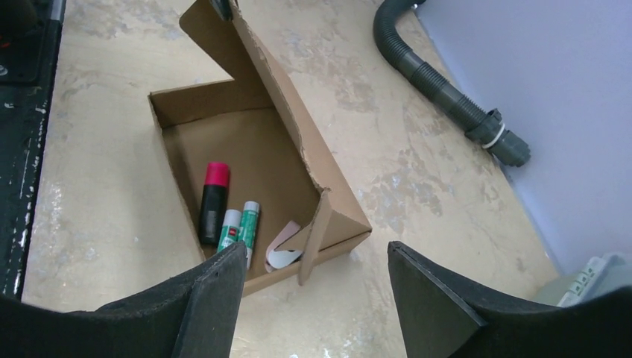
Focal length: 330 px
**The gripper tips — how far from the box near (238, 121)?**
roughly 14.6 in

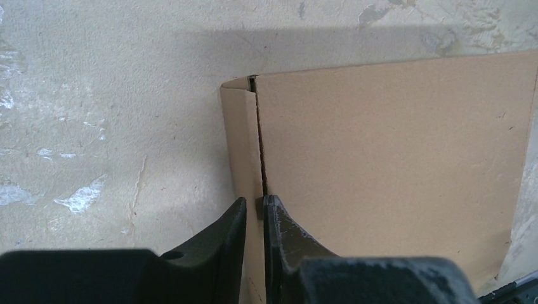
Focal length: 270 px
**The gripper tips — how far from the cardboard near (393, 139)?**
roughly 3.8 in

